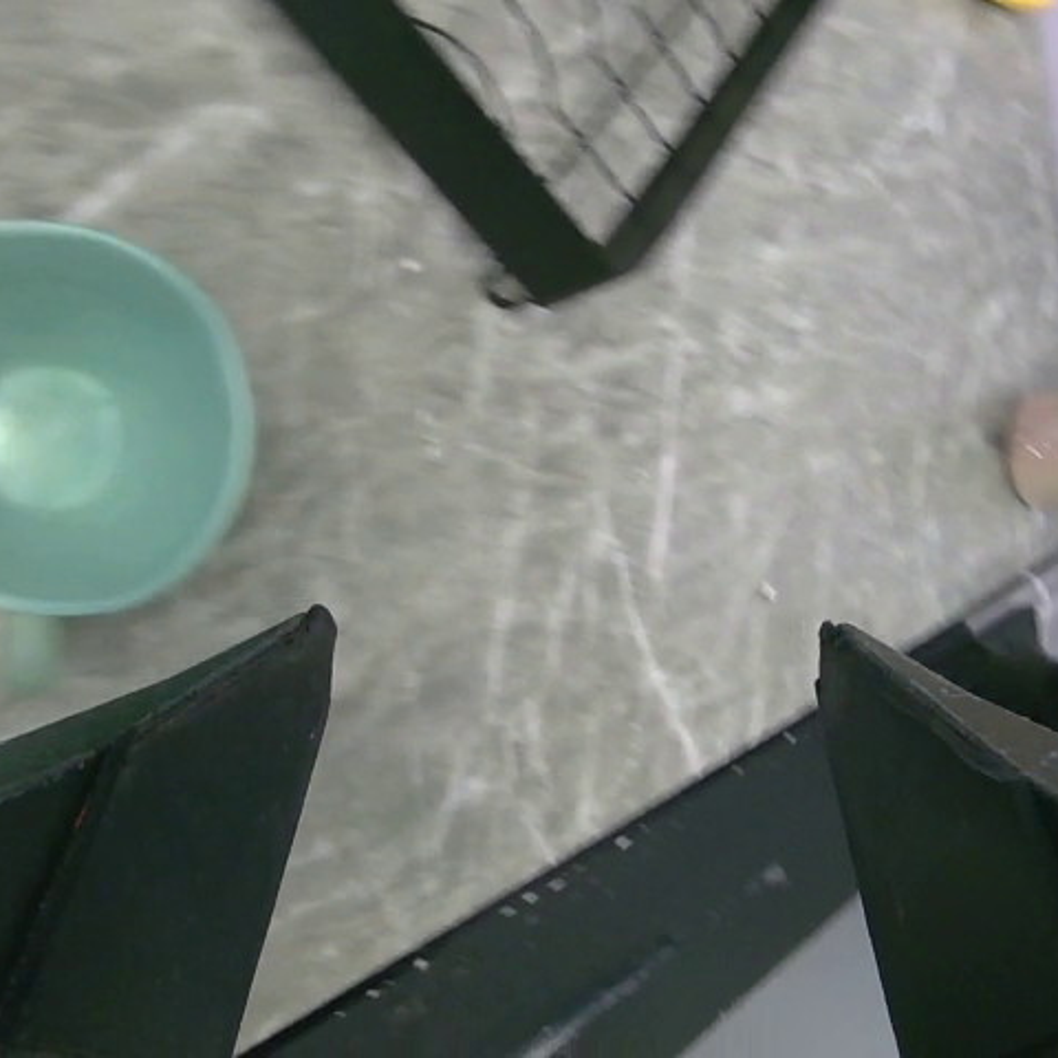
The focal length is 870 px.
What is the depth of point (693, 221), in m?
0.424
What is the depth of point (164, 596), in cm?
27.6
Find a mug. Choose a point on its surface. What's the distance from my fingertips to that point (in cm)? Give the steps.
Where the fingertips would meet: at (573, 637), depth ~ 14.9 cm
Mug: at (78, 402), depth ~ 25.6 cm
Ahead = object depth - fingertip depth = 25.6 - 14.9 = 10.7 cm
Right of the fingertips ~ -15.3 cm
Down from the fingertips ~ -5.7 cm
Straight-line distance = sqrt(ahead**2 + right**2 + down**2) = sqrt(10.7**2 + (-15.3)**2 + (-5.7)**2) = 19.5 cm
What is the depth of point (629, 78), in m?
0.397
